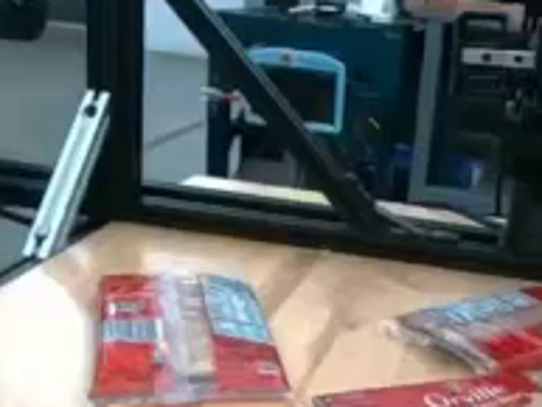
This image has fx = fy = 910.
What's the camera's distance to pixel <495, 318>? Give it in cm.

From the lens, pixel <495, 318> is about 60.9 centimeters away.

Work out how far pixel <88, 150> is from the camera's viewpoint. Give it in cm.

From the lens, pixel <88, 150> is about 77.0 centimeters away.

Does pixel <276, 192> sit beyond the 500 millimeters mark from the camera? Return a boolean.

true

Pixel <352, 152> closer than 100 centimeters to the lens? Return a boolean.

false

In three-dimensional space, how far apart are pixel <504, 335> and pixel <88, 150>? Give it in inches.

As the crow flies, pixel <504, 335> to pixel <88, 150> is 14.5 inches.

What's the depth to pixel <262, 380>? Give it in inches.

From the lens, pixel <262, 380> is about 20.2 inches away.

